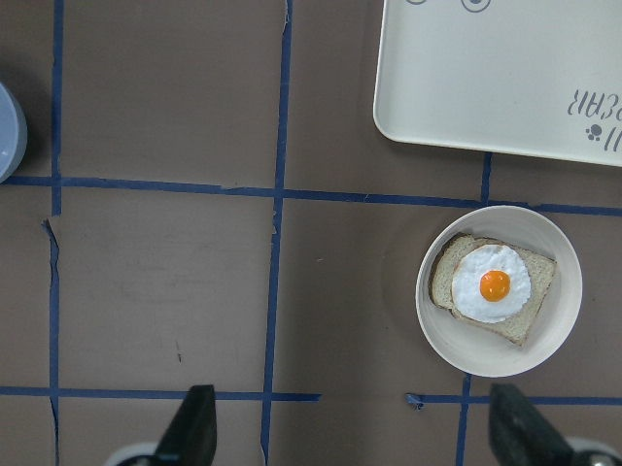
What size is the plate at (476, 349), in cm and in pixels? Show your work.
Actual size ≈ 20.0 cm
Edges: (498, 206), (498, 376)
Apparent size = 376 − 206 = 170 px
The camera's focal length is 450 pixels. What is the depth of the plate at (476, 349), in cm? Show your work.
Distance = focal length × actual size / apparent size = 450 × 20.0 / 170 = 52.9 cm
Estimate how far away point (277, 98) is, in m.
0.500
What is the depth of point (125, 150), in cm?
49.2
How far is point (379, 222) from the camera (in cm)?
52.2
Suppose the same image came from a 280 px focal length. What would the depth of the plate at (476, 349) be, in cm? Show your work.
Distance = focal length × actual size / apparent size = 280 × 20.0 / 170 = 32.9 cm
